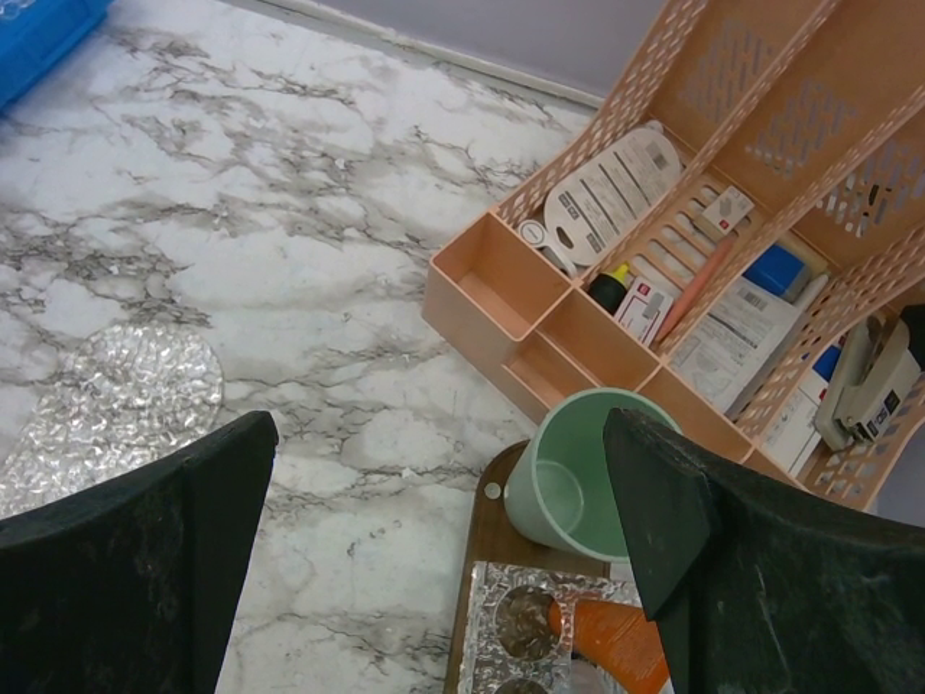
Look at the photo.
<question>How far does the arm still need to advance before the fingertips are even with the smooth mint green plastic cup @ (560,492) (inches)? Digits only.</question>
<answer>3.8</answer>
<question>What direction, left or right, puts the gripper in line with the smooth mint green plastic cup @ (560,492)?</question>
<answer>right</answer>
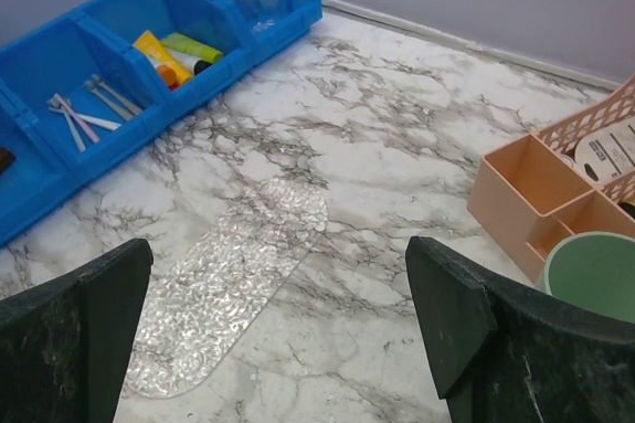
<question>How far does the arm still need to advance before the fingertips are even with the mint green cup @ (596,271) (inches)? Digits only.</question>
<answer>2.8</answer>
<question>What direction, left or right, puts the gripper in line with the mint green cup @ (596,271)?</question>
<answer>right</answer>
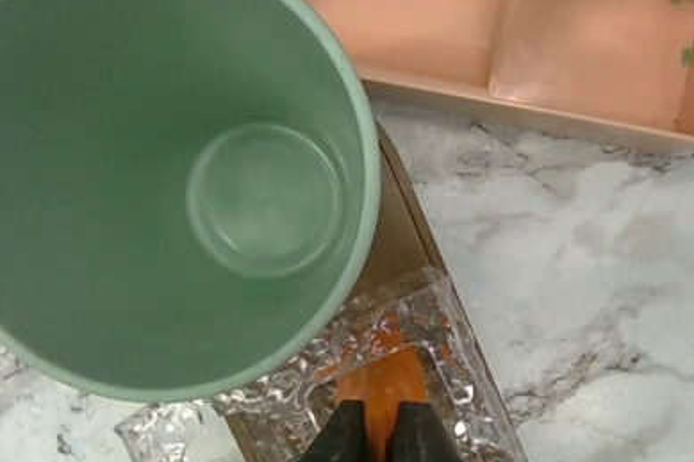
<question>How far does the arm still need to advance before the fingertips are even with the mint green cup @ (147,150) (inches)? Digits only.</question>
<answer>3.9</answer>
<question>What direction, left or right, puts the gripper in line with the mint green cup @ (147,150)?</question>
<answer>left</answer>
